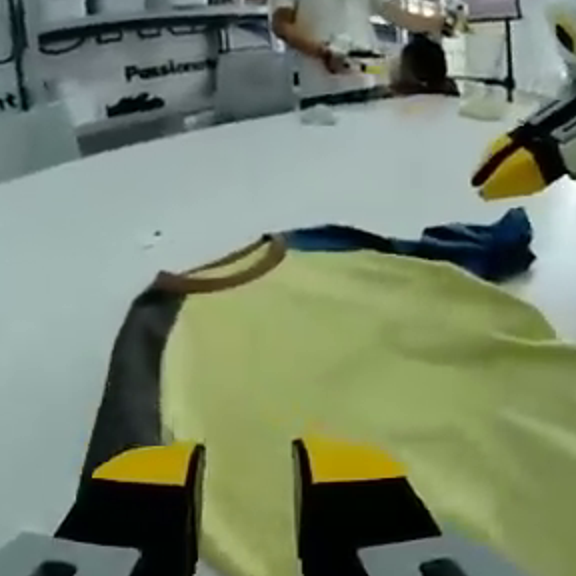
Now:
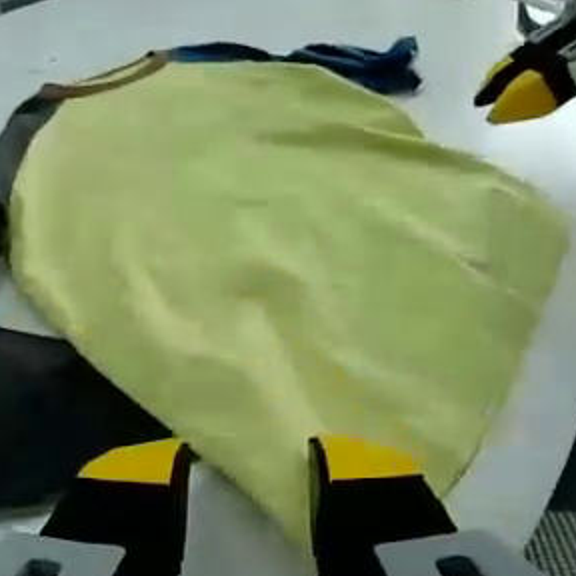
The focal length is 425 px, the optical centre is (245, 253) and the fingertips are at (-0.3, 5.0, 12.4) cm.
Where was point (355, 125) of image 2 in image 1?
[495, 334]
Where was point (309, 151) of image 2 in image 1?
[457, 370]
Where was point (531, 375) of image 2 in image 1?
out of view
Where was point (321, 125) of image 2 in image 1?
[462, 335]
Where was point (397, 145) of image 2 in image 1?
[534, 350]
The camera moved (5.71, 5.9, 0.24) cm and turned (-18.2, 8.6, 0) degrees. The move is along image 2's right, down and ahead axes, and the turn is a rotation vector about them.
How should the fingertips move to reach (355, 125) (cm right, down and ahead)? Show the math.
In image 1: (495, 334)
Lens distortion: too large to triangulate
Depth ≈ 29.0 cm
Right of the camera ≈ 7.9 cm
Down from the camera ≈ -9.2 cm
From the fingertips = (right, down, depth) - fingertips = (7.9, -9.2, 29.0) - (-0.3, 5.0, 12.4) = (8.2, -14.2, 16.6) cm
Between the fingers? no
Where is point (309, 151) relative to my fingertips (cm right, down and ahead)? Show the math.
In image 1: (457, 370)
Lens distortion: too large to triangulate
Depth ≈ 27.3 cm
Right of the camera ≈ 4.2 cm
Down from the camera ≈ -6.7 cm
From the fingertips = (right, down, depth) - fingertips = (4.2, -6.7, 27.3) - (-0.3, 5.0, 12.4) = (4.5, -11.7, 14.9) cm
Between the fingers? no
